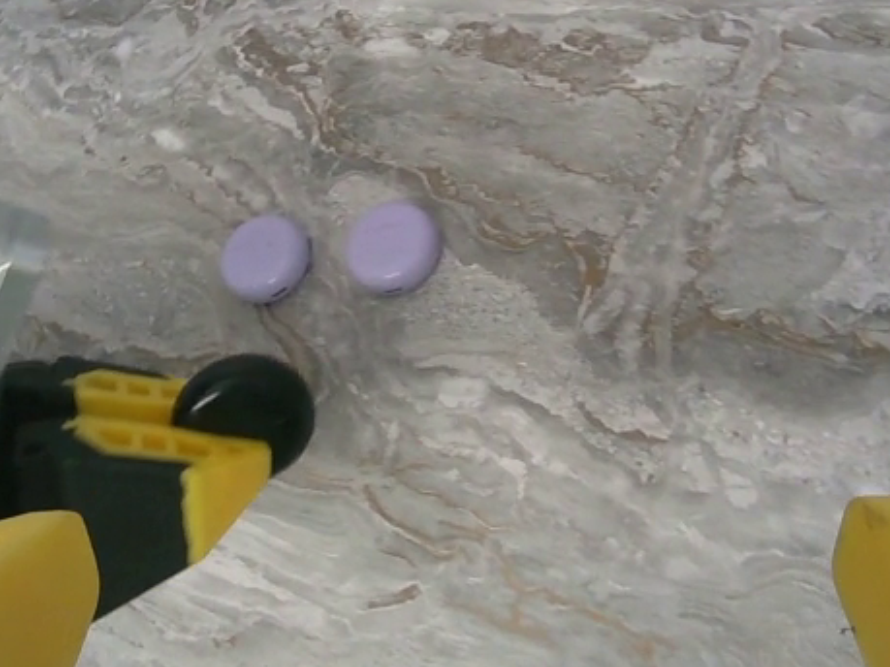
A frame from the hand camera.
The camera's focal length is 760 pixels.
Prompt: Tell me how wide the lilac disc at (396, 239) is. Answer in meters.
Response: My estimate is 0.047 m.

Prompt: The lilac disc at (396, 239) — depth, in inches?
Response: Looks like 15.0 in.

